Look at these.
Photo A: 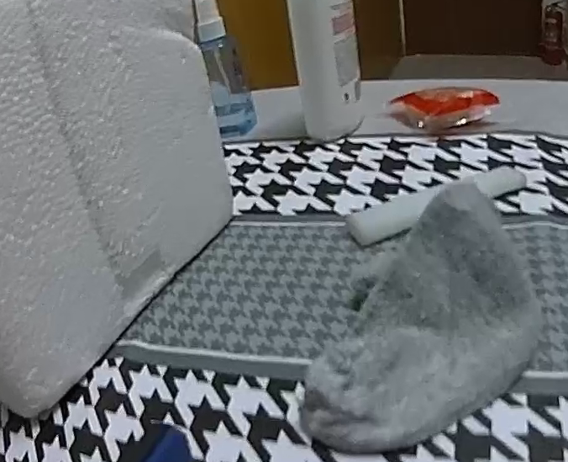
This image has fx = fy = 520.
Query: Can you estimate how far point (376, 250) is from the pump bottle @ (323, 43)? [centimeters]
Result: 17.8
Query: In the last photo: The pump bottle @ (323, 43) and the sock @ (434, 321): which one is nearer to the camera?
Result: sock
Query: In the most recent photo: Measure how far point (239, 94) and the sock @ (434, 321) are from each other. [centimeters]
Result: 31.8
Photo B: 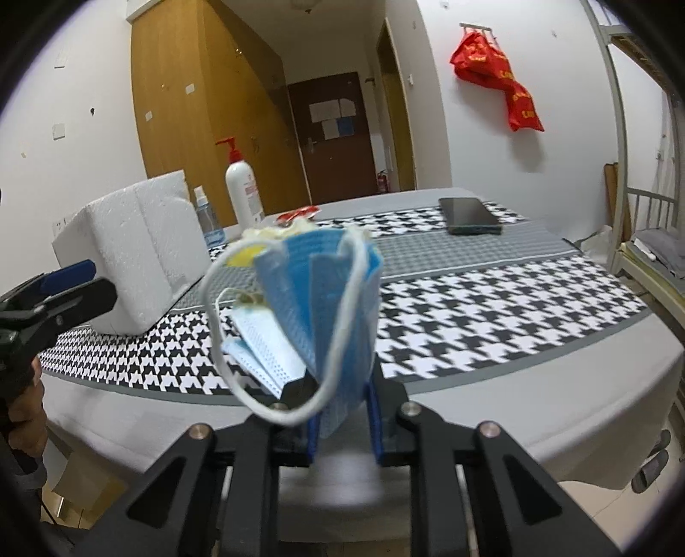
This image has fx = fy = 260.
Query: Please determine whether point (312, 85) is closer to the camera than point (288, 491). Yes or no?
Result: No
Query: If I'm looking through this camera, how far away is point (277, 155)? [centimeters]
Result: 244.7
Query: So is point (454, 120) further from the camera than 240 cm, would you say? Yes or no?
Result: No
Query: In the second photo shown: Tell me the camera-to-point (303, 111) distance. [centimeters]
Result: 318.0
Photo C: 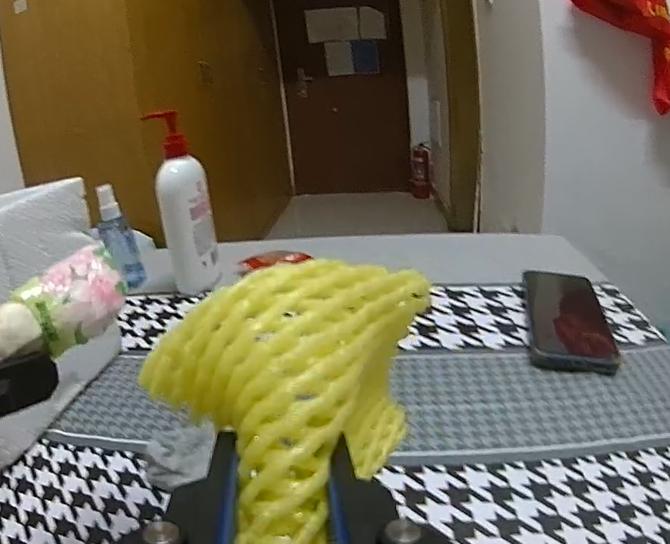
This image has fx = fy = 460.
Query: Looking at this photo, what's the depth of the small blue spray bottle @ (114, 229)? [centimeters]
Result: 49.5
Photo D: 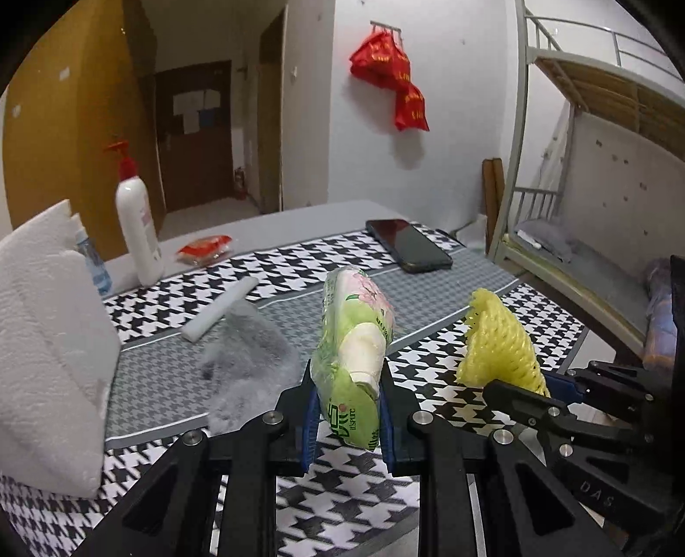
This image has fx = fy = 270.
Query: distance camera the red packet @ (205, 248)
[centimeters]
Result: 34.2
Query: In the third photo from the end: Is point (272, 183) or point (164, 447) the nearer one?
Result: point (164, 447)
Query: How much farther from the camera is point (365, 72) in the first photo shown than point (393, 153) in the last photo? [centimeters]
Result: 130.2
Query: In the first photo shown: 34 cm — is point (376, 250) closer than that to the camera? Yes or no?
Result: Yes
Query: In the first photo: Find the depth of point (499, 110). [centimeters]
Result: 39.8
